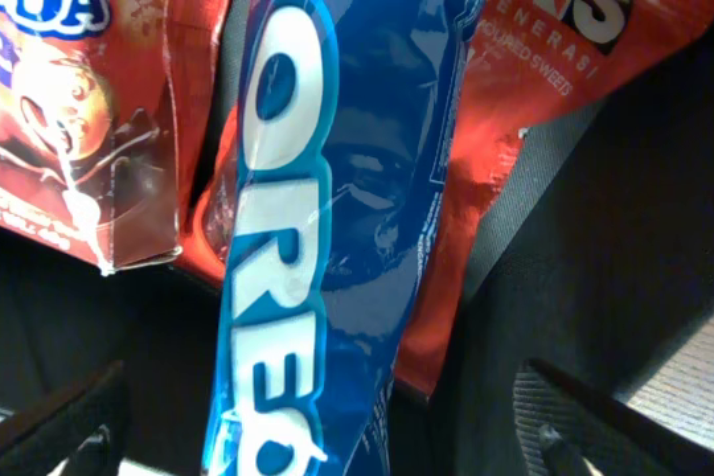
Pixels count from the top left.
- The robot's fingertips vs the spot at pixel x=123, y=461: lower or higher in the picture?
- Higher
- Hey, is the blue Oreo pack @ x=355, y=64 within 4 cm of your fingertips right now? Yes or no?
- No
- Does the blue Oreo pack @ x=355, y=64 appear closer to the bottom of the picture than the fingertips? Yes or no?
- No
